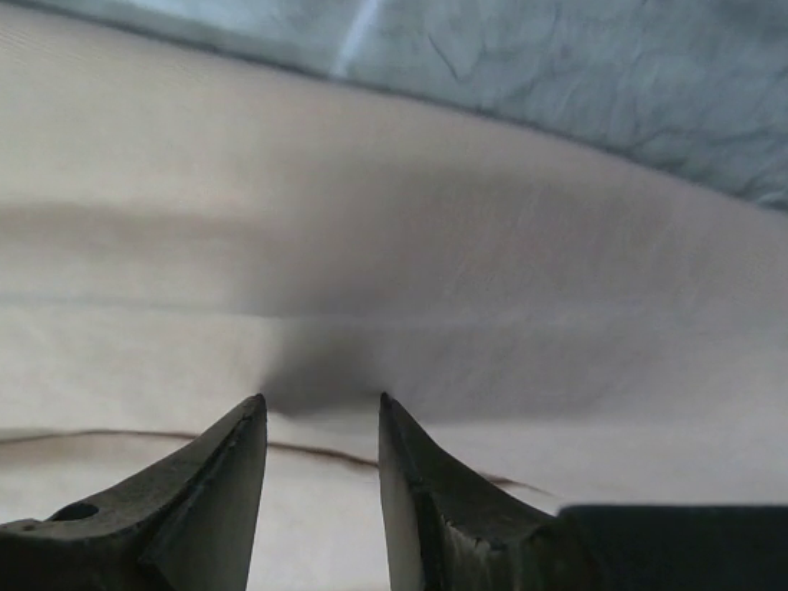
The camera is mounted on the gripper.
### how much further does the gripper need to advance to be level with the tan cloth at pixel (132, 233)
1.4 centimeters

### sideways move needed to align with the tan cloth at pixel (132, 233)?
left: 3.9 centimeters

